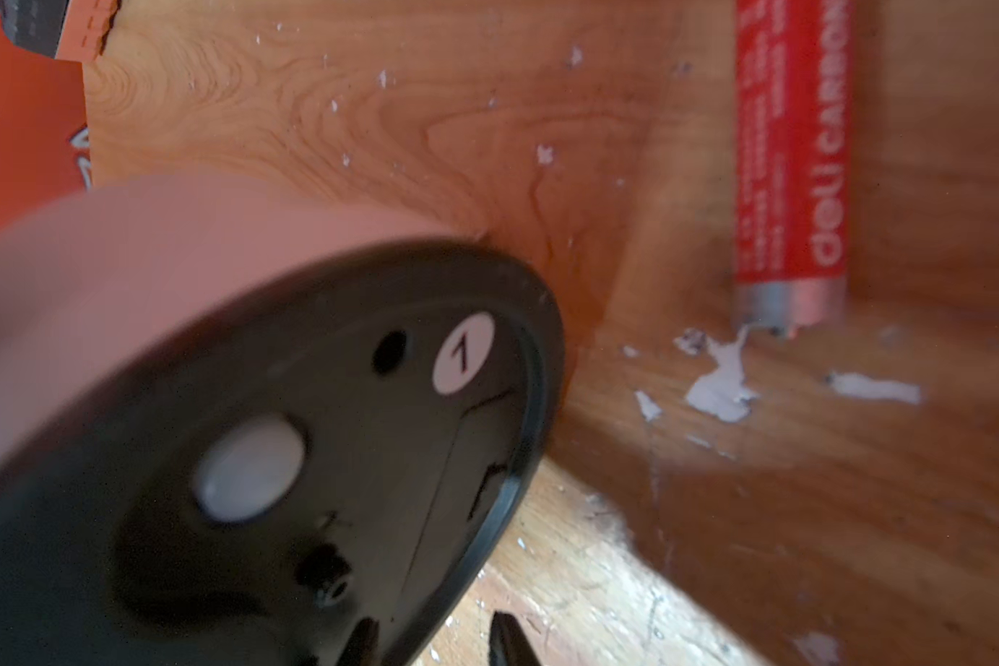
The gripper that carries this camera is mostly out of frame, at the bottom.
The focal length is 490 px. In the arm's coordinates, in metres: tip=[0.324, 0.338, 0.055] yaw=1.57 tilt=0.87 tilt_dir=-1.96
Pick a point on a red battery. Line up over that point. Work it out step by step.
Red battery: at (790, 145)
Spot straight below the gripper: (555, 567)
Gap right in the image ~ 0.043 m
Gap up in the image ~ 0.083 m
Image right, in the arm's axes = (cos(yaw), sin(yaw)) = (cos(1.57), sin(1.57)) = (0.001, 1.000)
Image up, in the arm's axes = (-sin(yaw), cos(yaw)) = (-1.000, 0.001)
Move = gap right * image right + gap up * image up = 0.043 * (0.001, 1.000) + 0.083 * (-1.000, 0.001) = (-0.083, 0.043) m
Target = tip + move = (0.324, 0.338) + (-0.083, 0.043) = (0.241, 0.381) m
Length of the move = sqrt((-0.083)**2 + 0.043**2) = 0.093 m
Already lined up (within 0.02 m)? 0.093 >= 0.02, so no
